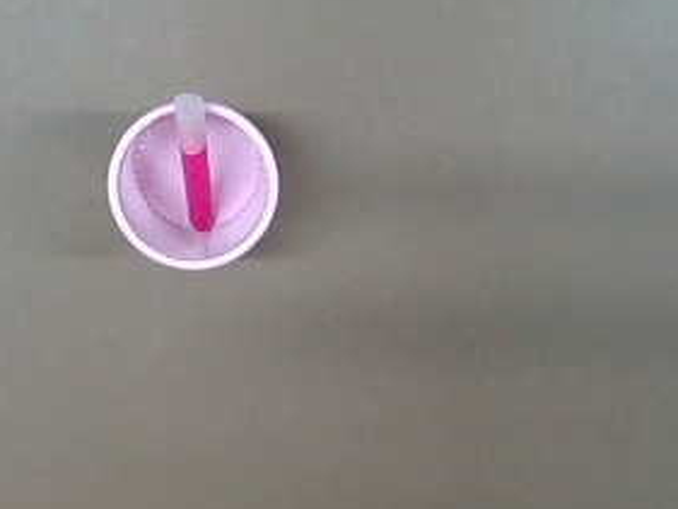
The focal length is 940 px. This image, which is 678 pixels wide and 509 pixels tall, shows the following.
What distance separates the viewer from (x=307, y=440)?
628 millimetres

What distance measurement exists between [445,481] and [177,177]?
27.4 centimetres

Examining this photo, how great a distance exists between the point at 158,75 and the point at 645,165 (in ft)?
1.04

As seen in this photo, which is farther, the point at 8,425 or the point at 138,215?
the point at 8,425

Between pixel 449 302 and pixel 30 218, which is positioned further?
pixel 449 302

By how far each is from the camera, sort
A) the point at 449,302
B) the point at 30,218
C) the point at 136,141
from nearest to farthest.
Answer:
the point at 136,141, the point at 30,218, the point at 449,302

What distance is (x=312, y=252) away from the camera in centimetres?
60.4

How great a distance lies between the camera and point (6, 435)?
0.60 m

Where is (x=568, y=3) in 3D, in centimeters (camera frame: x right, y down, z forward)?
(14.2, -15.7, 59.4)

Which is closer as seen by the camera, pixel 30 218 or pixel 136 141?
pixel 136 141

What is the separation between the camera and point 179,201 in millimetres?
580

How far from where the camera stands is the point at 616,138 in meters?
0.61

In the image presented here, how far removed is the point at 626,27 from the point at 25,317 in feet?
1.39

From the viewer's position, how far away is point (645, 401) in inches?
25.65

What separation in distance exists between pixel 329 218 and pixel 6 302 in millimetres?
214

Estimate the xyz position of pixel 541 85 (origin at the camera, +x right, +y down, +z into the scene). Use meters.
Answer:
(0.127, -0.107, 0.602)

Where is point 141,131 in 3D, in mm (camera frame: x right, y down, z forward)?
(-107, -66, 497)

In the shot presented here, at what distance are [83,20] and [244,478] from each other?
1.035 ft

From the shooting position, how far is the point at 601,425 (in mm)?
651

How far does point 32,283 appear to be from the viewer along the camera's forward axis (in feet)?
1.92

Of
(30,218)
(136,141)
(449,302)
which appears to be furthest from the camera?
(449,302)

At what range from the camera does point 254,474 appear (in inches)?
24.72

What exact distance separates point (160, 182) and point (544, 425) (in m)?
0.30
